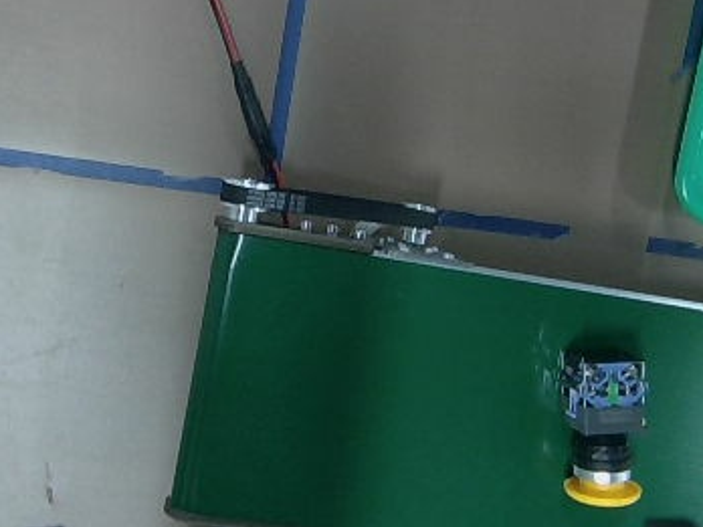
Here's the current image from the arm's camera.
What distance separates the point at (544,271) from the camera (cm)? 58.6
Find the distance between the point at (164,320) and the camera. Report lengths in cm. 54.2
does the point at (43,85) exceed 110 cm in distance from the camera no
